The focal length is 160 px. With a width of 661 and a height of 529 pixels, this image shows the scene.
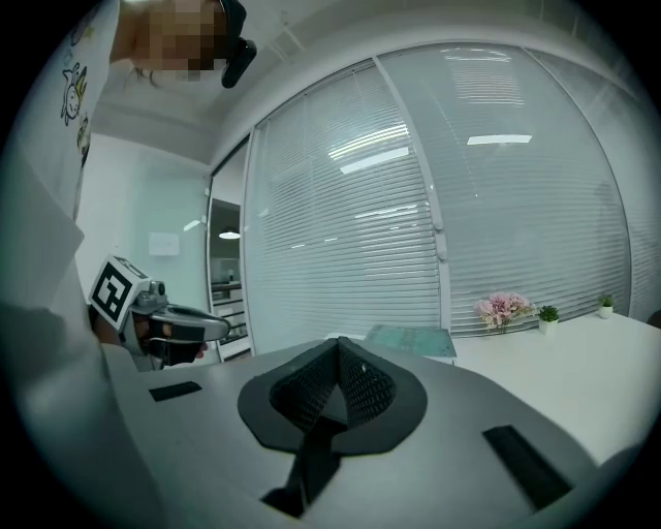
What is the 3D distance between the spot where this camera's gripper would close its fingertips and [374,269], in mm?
465

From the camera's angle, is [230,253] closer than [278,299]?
No

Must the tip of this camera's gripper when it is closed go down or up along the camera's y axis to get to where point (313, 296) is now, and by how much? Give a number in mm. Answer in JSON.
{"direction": "down", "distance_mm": 100}

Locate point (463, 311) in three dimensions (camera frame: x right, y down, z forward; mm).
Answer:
(400, 156, 394)

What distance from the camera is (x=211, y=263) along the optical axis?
1640 mm

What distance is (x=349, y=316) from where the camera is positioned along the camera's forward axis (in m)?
0.588

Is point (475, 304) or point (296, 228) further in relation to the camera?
point (296, 228)

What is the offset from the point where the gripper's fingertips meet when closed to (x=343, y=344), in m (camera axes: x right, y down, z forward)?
(0.013, 0.003, -0.008)

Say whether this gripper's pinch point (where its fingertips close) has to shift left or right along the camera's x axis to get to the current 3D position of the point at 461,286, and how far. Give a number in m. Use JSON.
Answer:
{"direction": "right", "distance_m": 0.396}

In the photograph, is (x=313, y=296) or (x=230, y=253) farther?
(x=230, y=253)

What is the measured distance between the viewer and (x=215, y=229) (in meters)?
1.764

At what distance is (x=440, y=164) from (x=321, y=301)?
69.3cm

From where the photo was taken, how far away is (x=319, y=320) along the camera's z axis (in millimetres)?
657

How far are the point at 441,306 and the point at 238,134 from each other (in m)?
2.085

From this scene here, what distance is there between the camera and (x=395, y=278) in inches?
20.06

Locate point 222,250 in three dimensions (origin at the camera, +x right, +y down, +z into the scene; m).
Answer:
(-1.522, -0.149, 1.838)

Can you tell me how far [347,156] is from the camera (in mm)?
605

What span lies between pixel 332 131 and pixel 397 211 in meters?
0.548

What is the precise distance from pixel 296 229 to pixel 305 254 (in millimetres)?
135

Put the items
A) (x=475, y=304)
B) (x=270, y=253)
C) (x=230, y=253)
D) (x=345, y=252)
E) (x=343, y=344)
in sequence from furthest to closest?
(x=230, y=253) > (x=270, y=253) > (x=345, y=252) > (x=475, y=304) > (x=343, y=344)

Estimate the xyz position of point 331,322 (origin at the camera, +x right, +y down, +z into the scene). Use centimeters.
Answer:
(-1.7, 25.8, 62.8)

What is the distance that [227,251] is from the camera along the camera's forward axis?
1.912 meters

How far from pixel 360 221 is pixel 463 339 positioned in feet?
1.735

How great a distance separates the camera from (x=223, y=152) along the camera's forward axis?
51.27 inches

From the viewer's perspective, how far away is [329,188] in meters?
0.647

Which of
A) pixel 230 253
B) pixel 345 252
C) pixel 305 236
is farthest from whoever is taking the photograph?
pixel 230 253

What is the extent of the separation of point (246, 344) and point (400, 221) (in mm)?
2365
